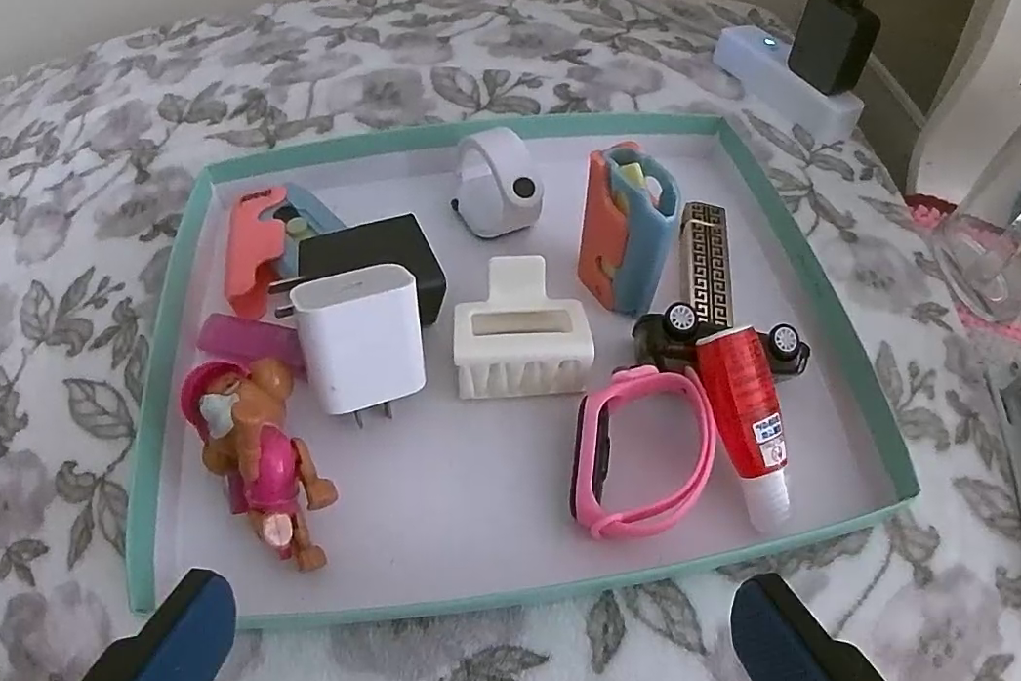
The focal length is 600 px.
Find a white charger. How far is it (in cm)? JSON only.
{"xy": [361, 346], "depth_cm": 20.3}
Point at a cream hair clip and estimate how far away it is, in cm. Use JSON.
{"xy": [522, 346], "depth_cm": 21.8}
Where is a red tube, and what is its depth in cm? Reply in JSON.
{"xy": [747, 404], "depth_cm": 19.6}
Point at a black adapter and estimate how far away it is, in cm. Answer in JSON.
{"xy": [830, 48], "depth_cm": 29.7}
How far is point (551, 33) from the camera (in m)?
0.40
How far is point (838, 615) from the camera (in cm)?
19.4
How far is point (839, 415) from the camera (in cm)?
23.2
